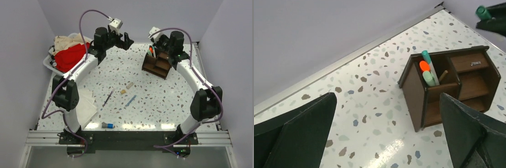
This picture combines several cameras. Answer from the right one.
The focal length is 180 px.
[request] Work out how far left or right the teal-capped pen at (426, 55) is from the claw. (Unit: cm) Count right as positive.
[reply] 6.8
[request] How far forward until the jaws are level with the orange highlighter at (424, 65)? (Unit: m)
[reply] 0.158
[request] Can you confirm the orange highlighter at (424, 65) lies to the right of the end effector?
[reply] Yes.
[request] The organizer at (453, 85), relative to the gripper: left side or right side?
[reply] right
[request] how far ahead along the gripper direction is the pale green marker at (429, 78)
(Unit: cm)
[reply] 12.4
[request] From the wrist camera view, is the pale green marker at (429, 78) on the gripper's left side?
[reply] No.
